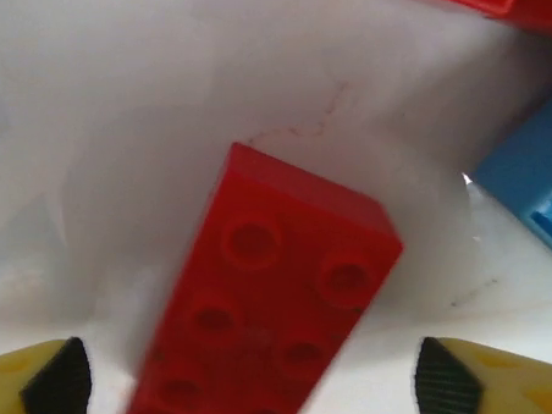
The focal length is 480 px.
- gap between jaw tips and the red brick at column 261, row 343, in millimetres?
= 11
